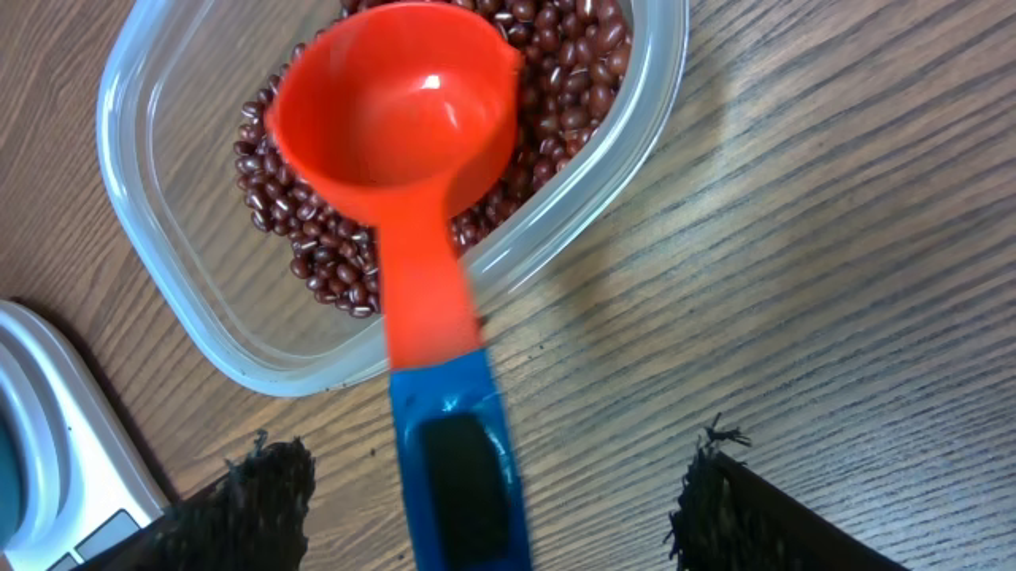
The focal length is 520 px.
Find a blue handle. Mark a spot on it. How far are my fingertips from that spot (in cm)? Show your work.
Where the fingertips would meet: pixel (502, 472), depth ≈ 9.5 cm
Blue handle: pixel (453, 443), depth ≈ 10.8 cm
Ahead = object depth − fingertip depth = 10.8 − 9.5 = 1.3 cm
Right of the fingertips ≈ -1.0 cm
Down from the fingertips ≈ -0.1 cm
Straight-line distance = √(ahead² + right² + down²) = √(1.3² + (-1.0)² + (-0.1)²) = 1.6 cm
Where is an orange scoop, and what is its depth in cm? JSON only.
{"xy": [392, 110], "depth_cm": 15.6}
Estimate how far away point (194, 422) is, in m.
0.274
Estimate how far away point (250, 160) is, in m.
0.179
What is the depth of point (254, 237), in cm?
23.5
